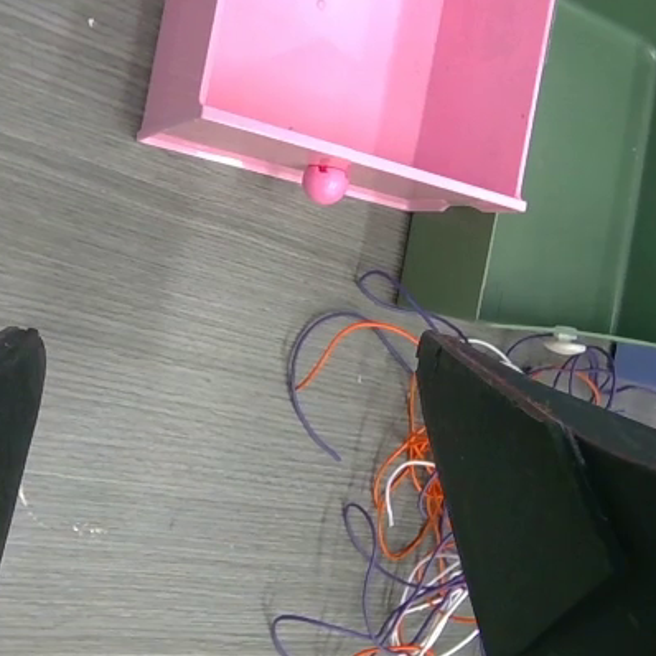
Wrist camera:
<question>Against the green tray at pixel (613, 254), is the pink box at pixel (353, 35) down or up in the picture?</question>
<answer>Up</answer>
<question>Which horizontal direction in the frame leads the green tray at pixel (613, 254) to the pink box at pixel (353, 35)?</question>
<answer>Left</answer>
